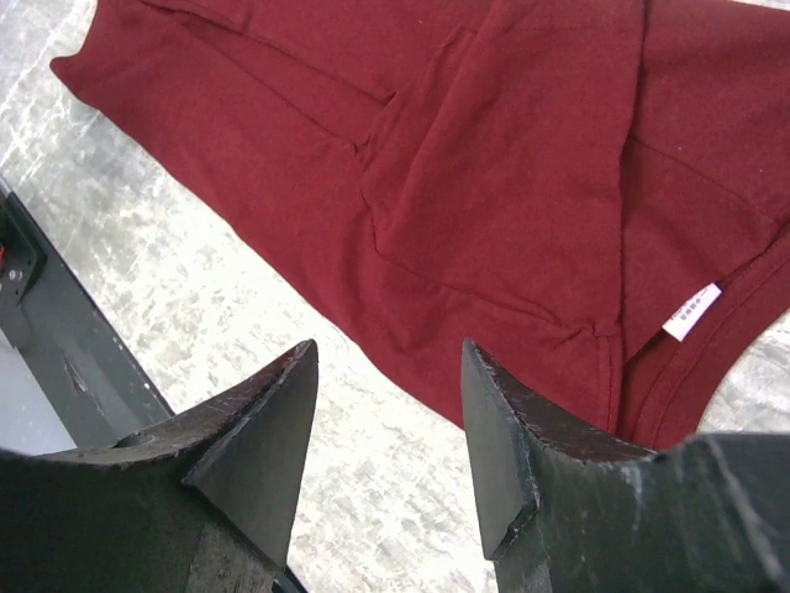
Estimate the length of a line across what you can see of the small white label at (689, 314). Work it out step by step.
Actual size ≈ 3.1 cm
Endpoints: (669, 335), (717, 287)
Size in the image = sqrt((717 - 669)^2 + (335 - 287)^2) = 68 px
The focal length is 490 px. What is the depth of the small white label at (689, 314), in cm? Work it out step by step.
Depth = focal length * actual size / size in the image = 490 * 3.1 / 68 = 22.3 cm
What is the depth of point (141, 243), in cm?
44.3
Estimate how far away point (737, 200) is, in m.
0.226
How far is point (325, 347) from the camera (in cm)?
34.2
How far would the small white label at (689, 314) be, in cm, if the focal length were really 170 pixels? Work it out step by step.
Depth = focal length * actual size / size in the image = 170 * 3.1 / 68 = 7.8 cm
